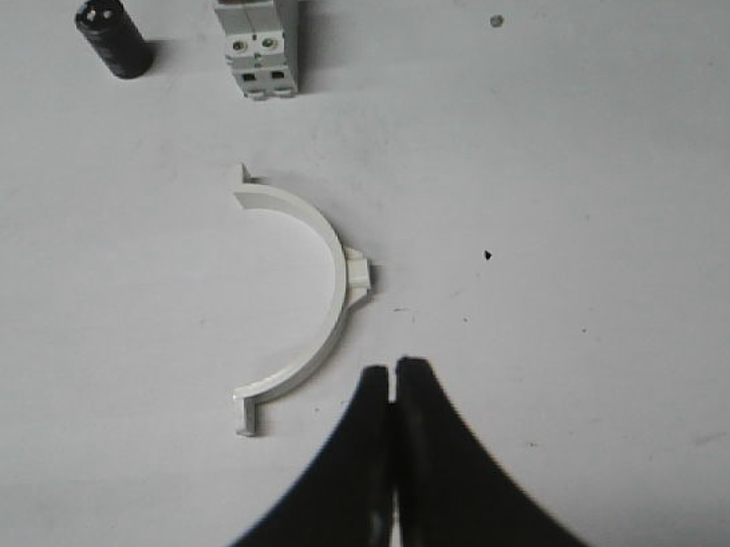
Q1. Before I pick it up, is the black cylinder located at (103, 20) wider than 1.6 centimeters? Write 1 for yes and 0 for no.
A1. 1

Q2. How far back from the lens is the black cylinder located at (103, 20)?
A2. The black cylinder located at (103, 20) is at a depth of 40.0 centimeters.

